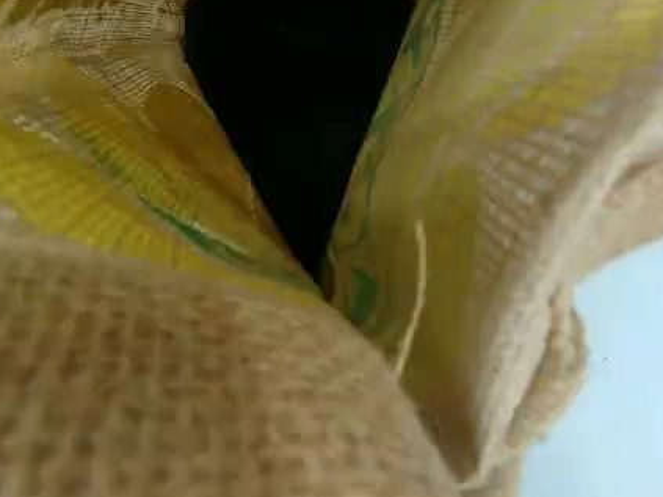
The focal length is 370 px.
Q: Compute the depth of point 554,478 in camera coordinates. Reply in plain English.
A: Its depth is about 16.6 inches.
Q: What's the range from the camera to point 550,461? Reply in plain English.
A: 16.2 inches, roughly.
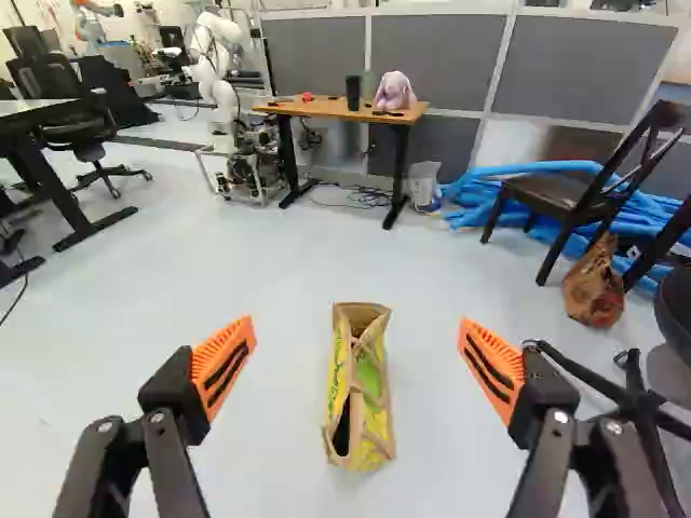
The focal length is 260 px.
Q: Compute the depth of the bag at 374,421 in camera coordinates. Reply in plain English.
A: Its depth is about 30.4 inches.
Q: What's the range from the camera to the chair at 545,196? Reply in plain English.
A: 49.1 inches, roughly.
